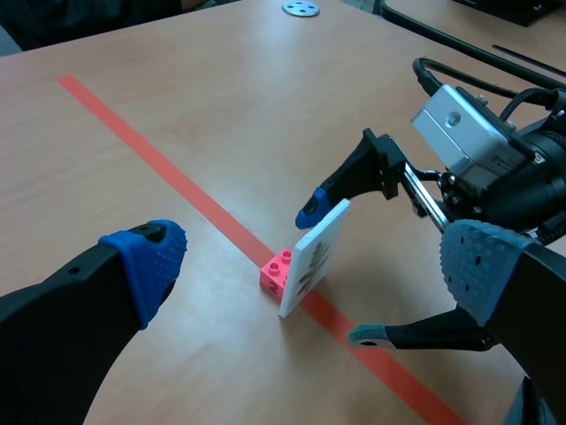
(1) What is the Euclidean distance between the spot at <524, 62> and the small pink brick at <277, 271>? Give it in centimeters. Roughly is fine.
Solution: About 62 centimeters.
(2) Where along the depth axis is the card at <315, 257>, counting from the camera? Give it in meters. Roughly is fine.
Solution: About 0.23 meters.
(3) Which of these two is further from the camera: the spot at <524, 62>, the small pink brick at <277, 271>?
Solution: The spot at <524, 62>.
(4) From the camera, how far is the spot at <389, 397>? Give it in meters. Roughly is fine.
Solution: About 0.24 meters.
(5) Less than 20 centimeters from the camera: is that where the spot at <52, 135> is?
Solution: No.
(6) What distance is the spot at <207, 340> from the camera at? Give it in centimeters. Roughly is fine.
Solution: About 25 centimeters.
